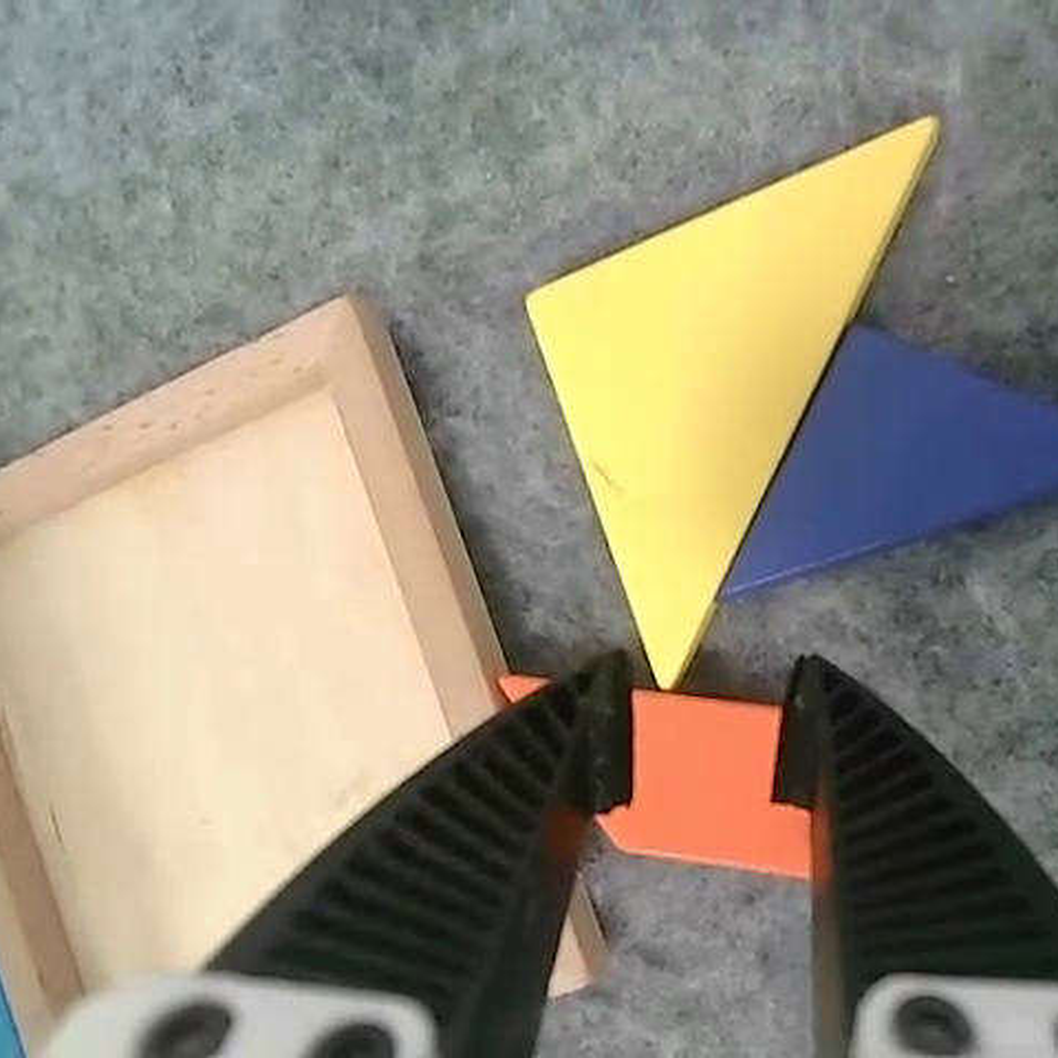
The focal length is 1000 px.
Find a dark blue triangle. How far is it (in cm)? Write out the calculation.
Position in the image: (924, 450)
Edge pixels: (882, 332), (943, 532)
Apparent size = √((943 − 882)² + (532 − 332)²) = 209 px
True size ≈ 3.1 cm
Distance = focal length × true size ÷ apparent size = 1000 × 3.1 ÷ 209 = 14.8 cm
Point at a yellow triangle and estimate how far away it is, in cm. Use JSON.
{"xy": [715, 397], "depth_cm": 15.6}
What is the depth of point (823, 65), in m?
0.16
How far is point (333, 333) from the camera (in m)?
0.17
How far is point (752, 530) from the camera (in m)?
0.16
